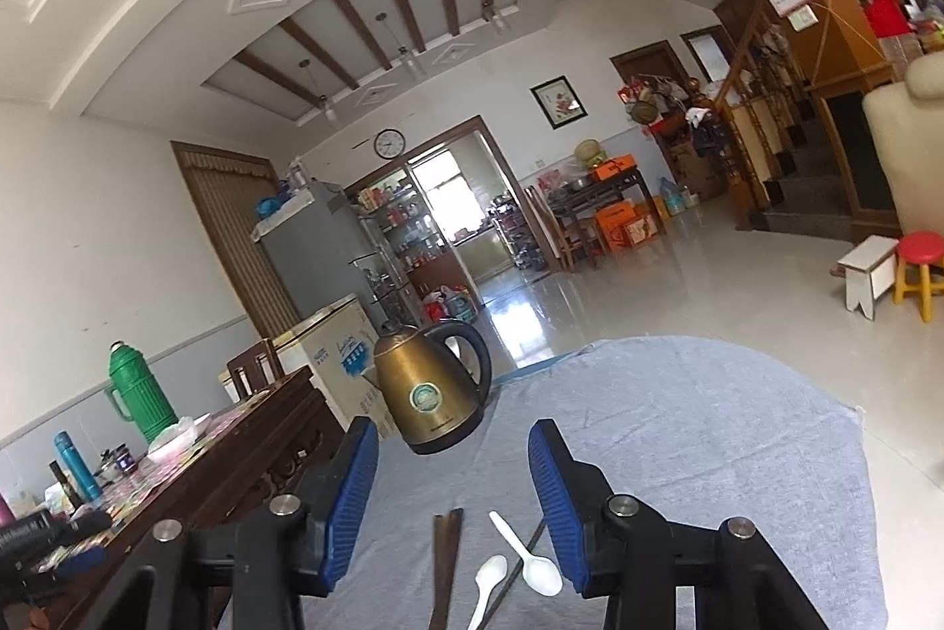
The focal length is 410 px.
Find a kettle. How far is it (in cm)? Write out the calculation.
Position in the image: (432, 397)
Edge pixels: (404, 326), (470, 432)
Span in pixels = sqrt((470 - 404)**2 + (432 - 326)**2) = 125 px
Physical span ~ 21.3 cm
Depth = focal length * physical span / span in pixels = 410 * 21.3 / 125 = 69.9 cm
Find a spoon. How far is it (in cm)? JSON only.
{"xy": [540, 572], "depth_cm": 32.3}
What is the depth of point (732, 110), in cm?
211.1
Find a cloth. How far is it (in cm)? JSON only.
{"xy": [707, 431], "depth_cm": 37.7}
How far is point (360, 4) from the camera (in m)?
2.307
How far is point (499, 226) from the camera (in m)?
4.708
